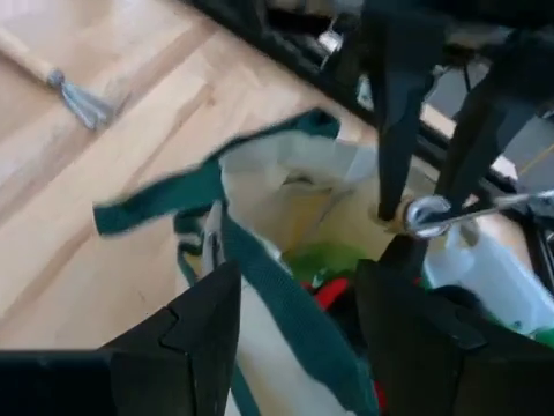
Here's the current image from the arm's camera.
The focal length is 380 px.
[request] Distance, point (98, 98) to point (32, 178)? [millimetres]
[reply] 105mm
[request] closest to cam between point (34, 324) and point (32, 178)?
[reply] point (34, 324)
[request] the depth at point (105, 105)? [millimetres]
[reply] 328mm
